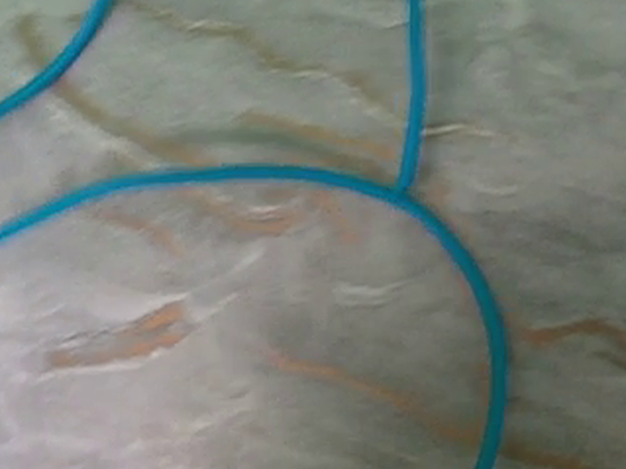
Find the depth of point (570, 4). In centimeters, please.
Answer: 9.1cm
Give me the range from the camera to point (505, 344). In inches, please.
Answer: 3.6in
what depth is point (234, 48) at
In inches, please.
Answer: 4.2in
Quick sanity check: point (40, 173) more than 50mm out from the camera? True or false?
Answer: true
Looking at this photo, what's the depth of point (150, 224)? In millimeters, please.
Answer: 108mm
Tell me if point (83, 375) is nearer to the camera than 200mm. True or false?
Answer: true
